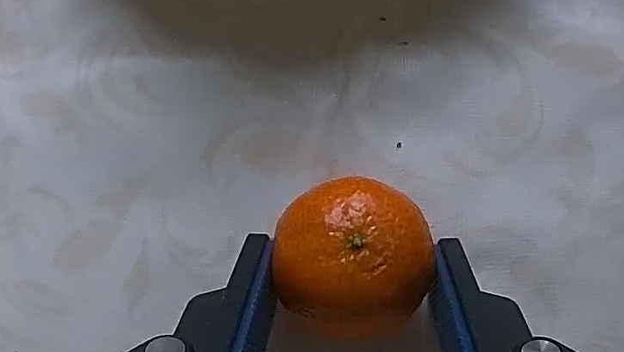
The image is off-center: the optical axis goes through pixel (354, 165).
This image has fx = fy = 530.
Provide the 3D position vector of the mandarin in the camera's frame, axes x right, y down, z forward, in mm. -> (-1, 27, 101)
